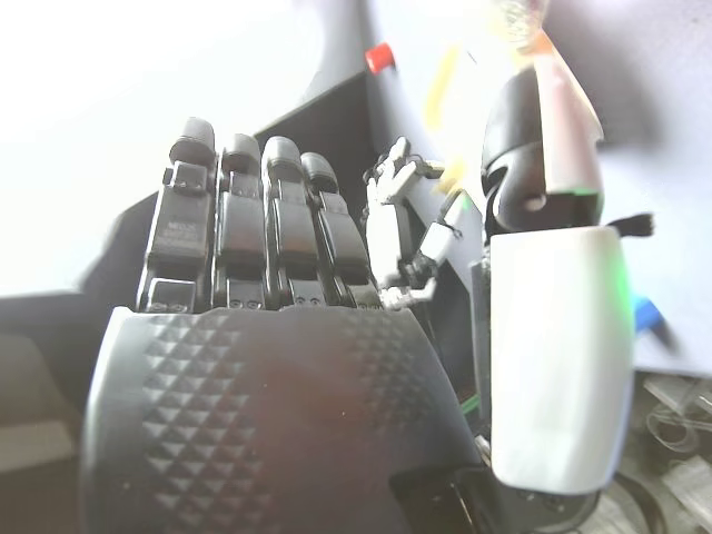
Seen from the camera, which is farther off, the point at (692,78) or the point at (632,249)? point at (632,249)
